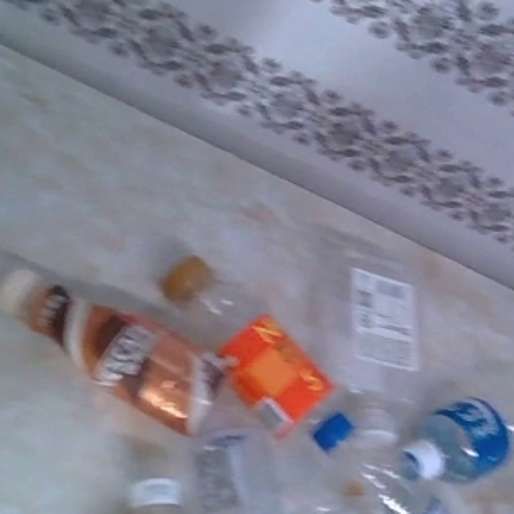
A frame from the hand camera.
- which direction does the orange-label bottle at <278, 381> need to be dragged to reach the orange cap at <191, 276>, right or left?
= left
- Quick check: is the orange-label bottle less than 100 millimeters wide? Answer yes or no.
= yes
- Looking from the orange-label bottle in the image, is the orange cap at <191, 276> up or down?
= up
